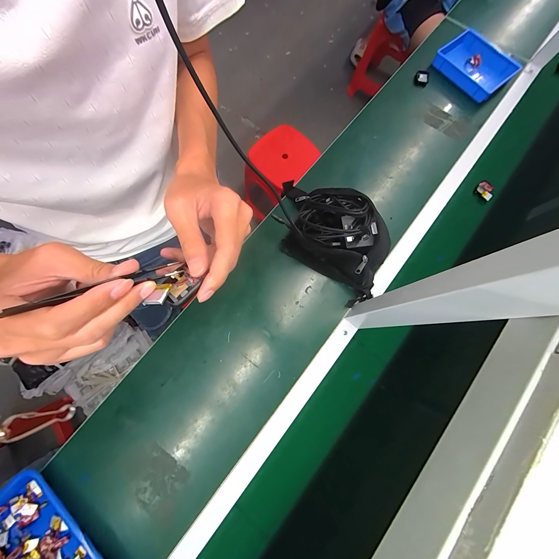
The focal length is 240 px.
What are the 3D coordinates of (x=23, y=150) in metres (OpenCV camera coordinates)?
(-0.232, -0.117, 0.217)

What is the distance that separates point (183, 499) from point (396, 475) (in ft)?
1.89

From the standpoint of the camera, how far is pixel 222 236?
199 mm

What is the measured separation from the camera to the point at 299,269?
573 mm

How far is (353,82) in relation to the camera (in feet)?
4.83

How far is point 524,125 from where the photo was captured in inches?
27.08

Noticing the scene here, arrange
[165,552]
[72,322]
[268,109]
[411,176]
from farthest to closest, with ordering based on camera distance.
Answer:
[268,109], [411,176], [165,552], [72,322]

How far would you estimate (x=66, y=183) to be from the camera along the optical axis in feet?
0.87

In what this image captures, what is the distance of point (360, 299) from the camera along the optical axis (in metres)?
0.54

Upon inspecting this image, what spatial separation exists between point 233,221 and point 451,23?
1.05m

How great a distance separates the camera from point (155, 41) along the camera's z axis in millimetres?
222

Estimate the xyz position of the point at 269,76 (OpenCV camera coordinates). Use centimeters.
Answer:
(-6.7, -133.5, 157.8)

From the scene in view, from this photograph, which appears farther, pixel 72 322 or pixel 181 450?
pixel 181 450

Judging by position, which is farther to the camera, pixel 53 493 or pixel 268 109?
pixel 268 109

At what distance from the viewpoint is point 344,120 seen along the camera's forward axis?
5.057ft

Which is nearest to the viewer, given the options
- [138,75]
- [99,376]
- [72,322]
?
[72,322]

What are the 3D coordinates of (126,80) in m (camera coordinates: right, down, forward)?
(-0.145, -0.188, 0.227)

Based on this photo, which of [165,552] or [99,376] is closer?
[165,552]

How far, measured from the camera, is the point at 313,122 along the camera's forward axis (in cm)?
157.6

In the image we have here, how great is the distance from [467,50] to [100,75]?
1007 mm

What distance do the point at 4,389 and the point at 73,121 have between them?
1.61 m

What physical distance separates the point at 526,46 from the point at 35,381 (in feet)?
6.59

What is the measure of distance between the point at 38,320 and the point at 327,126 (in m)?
1.80
